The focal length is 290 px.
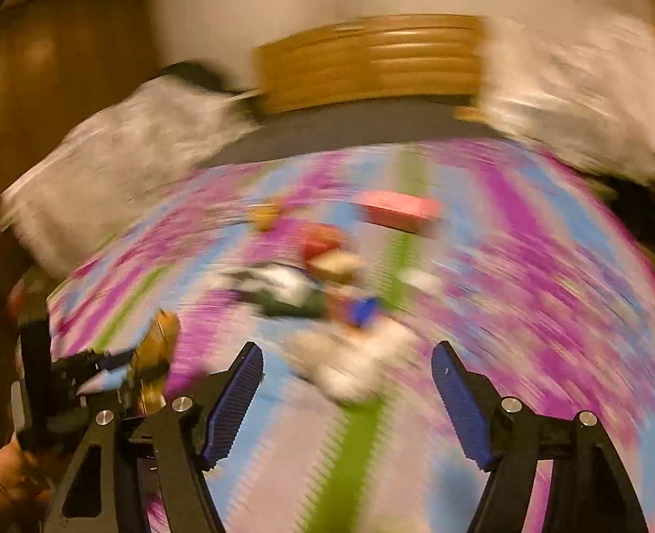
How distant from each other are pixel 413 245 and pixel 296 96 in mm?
1664

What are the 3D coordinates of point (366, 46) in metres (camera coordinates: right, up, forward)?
(0.206, 1.294, 1.340)

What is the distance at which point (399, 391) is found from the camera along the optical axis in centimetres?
24.2

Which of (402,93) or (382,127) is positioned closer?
(382,127)

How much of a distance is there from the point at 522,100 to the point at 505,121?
0.524 ft

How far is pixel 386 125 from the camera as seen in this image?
1.000m

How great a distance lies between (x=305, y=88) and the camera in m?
1.603

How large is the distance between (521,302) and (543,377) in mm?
99

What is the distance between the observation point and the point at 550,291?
27.1cm

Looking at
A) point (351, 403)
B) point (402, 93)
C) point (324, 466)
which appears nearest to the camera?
point (324, 466)

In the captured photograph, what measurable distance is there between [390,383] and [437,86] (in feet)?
5.508

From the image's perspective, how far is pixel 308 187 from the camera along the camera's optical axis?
67.0 cm

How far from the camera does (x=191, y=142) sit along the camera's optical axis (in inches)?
54.62

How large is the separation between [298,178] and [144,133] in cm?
117.1

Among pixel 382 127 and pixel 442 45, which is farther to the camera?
pixel 442 45

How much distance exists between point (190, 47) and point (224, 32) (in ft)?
1.157

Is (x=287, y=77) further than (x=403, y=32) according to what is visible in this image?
Yes

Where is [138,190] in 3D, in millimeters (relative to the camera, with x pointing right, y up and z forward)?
(-936, 375, 1184)

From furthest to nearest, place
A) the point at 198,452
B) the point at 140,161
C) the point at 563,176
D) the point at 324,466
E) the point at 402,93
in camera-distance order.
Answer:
the point at 402,93
the point at 140,161
the point at 563,176
the point at 324,466
the point at 198,452

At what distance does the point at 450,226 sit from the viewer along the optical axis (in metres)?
0.428

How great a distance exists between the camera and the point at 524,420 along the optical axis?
2.42 inches

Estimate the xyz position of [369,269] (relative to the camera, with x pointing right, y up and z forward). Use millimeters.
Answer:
(57, -5, 394)

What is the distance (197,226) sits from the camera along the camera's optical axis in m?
0.643
